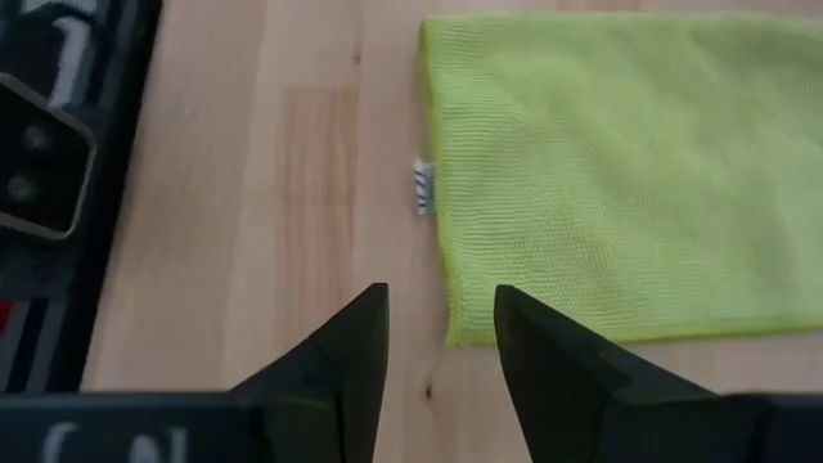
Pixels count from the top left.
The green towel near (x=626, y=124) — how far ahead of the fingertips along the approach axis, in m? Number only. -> 0.101
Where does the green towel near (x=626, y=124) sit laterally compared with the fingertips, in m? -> right 0.088
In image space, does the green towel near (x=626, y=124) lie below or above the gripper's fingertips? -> above
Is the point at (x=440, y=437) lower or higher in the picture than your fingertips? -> lower
